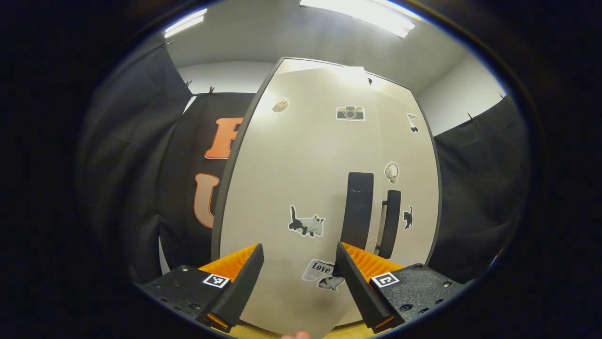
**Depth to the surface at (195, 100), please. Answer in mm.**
786 millimeters

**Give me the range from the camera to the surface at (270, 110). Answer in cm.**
27.3 centimeters

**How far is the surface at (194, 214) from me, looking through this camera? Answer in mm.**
605 millimeters

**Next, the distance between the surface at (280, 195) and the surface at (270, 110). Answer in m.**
0.187 meters

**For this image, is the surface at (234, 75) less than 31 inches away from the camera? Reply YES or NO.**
NO

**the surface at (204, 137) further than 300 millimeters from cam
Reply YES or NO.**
YES

